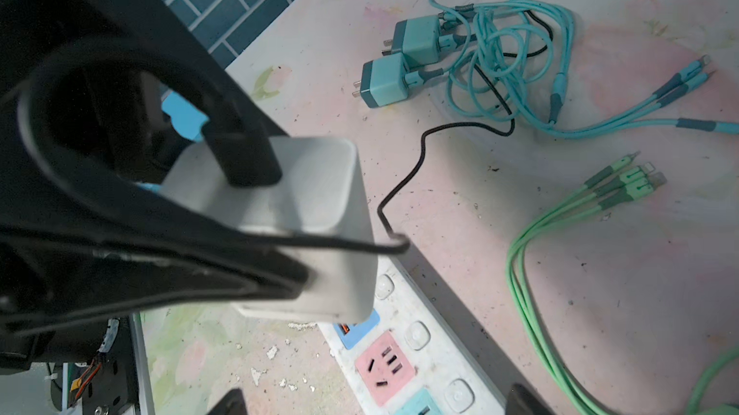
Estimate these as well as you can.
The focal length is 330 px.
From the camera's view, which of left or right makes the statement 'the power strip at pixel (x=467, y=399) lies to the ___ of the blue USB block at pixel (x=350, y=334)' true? right
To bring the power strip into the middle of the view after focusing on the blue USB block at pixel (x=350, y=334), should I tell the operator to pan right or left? right
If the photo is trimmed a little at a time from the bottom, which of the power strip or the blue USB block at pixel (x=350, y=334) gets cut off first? the power strip
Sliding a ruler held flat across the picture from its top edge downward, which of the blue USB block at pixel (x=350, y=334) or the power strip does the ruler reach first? the blue USB block
